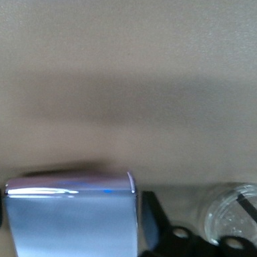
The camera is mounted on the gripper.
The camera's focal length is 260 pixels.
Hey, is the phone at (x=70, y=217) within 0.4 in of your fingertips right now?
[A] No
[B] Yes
A
